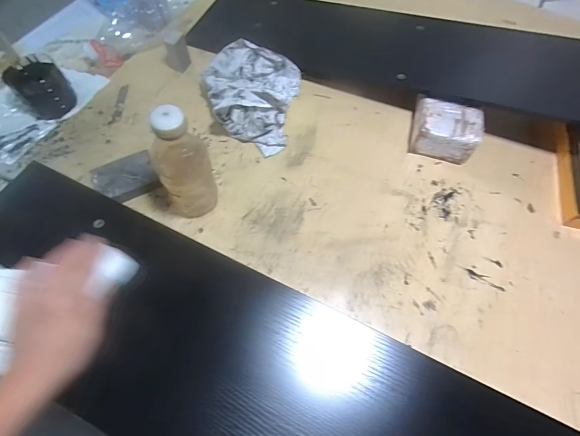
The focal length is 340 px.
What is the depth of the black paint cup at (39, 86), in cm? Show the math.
Edges: (10, 66), (59, 119)
Actual span ≈ 13.3 cm
Span in the image = √((59 − 10)² + (119 − 66)²) = 72 px
Depth = focal length × actual span ÷ span in the image = 340 × 13.3 ÷ 72 = 62.8 cm
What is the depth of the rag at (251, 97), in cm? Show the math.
Edges: (201, 74), (285, 123)
Actual span ≈ 18.0 cm
Span in the image = √((285 − 201)² + (123 − 74)²) = 97 px
Depth = focal length × actual span ÷ span in the image = 340 × 18.0 ÷ 97 = 63.1 cm
